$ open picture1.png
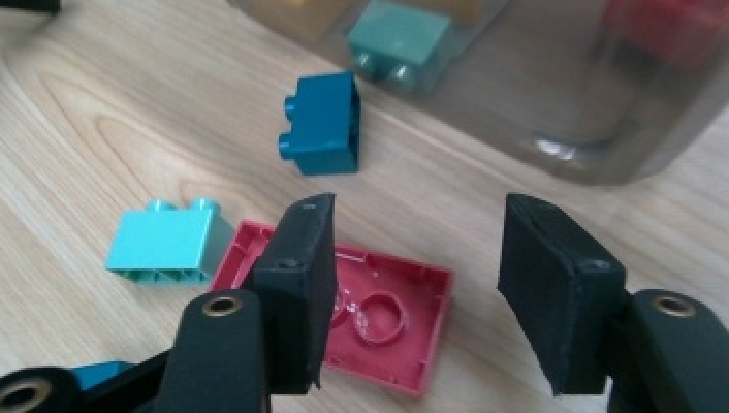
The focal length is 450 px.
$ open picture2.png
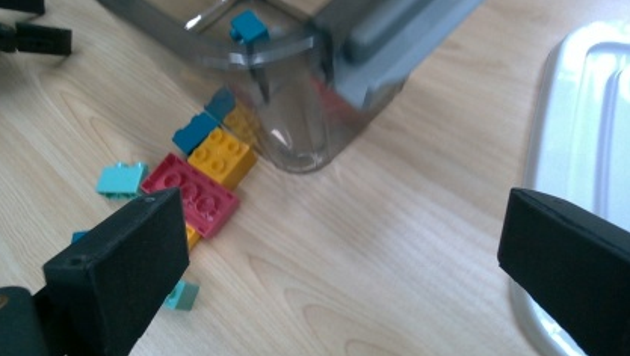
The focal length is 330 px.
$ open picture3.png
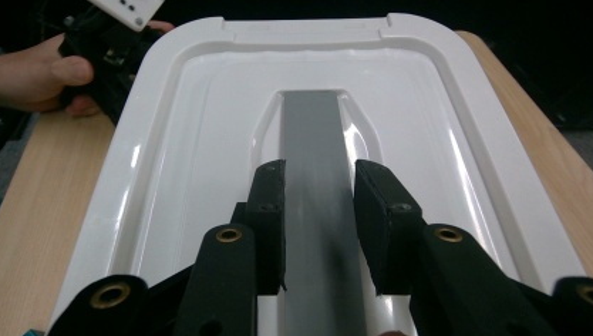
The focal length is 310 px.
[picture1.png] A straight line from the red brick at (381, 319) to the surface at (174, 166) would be 4.0 inches long.
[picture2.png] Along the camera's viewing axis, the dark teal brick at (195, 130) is 9.2 inches out.
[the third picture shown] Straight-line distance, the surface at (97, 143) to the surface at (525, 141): 18.8 inches.
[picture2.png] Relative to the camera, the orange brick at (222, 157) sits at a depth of 8.5 inches.
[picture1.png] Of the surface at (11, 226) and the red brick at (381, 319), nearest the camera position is the red brick at (381, 319).
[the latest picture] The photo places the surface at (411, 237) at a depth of 2.9 inches.
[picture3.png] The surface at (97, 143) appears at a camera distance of 12.7 inches.
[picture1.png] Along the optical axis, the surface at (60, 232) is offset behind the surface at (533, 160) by 1.1 inches.
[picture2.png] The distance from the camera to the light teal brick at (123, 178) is 8.8 inches.
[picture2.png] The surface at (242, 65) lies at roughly 3.9 inches from the camera.
